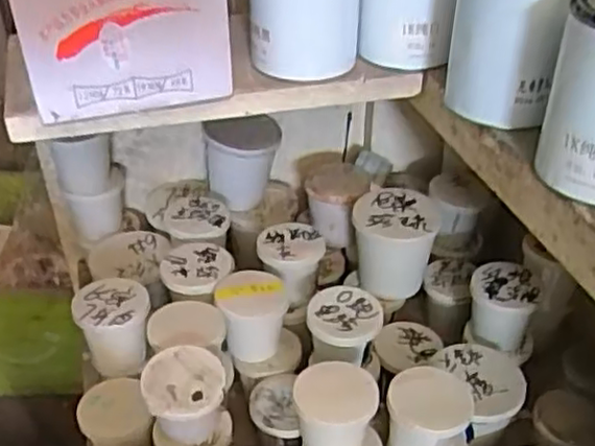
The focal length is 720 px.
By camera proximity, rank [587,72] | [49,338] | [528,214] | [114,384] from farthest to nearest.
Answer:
1. [49,338]
2. [114,384]
3. [528,214]
4. [587,72]

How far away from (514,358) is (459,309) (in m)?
0.103

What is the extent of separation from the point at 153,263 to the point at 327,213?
0.679 ft

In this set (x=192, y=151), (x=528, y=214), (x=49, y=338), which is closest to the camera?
(x=528, y=214)

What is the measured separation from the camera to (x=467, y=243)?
0.905 m

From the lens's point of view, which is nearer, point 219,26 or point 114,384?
point 219,26

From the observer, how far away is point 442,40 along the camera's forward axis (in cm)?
72.5

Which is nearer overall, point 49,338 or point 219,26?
point 219,26

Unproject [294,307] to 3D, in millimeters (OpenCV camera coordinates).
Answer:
(-3, 94, 789)

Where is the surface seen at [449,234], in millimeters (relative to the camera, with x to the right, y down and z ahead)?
(186, 15, 881)

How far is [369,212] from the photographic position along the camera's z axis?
0.779 m

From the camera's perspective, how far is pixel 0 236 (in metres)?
1.373

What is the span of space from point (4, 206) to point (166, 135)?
26.39 inches

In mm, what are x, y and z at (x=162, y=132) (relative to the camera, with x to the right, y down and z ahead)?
(-160, -106, 871)

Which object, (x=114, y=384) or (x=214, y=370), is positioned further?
(x=114, y=384)

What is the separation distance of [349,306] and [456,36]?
0.267 metres

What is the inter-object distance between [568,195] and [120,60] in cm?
37.5

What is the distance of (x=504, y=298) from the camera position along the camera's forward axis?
0.710 m

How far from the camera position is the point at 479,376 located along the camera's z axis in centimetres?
68.3

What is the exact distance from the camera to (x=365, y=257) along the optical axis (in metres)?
0.785

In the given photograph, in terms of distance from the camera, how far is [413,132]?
951 mm

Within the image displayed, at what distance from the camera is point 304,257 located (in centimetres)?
75.4

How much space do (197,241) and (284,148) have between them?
0.236 metres
